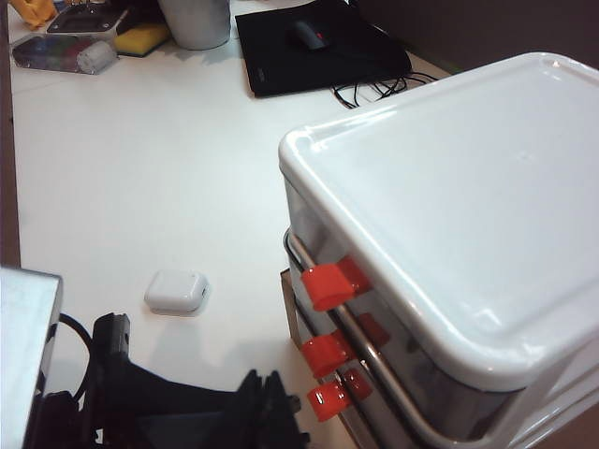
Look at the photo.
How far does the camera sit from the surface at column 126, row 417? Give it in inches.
7.1 inches
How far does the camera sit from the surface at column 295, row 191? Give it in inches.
7.7 inches
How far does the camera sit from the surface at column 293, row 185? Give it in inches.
7.6 inches
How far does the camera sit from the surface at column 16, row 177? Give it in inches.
24.1 inches
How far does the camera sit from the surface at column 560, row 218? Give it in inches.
5.9 inches
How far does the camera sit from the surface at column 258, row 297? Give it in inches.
16.9 inches
